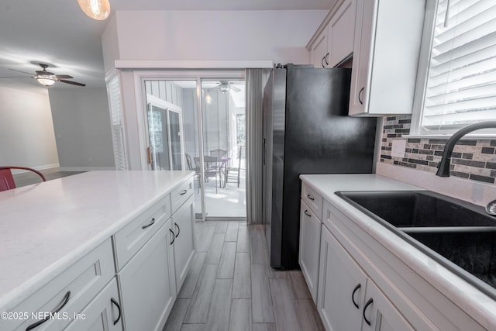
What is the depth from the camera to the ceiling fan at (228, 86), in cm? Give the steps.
Opposite edges: (219, 89), (241, 89)
Physical size parallel to the image plane ≈ 32.3 cm
Size in pixels = 241 - 219 = 22 px
Focal length ≈ 190 px
Distance from the camera = focal length * physical size / size in pixels = 190 * 32.3 / 22 = 279.0 cm
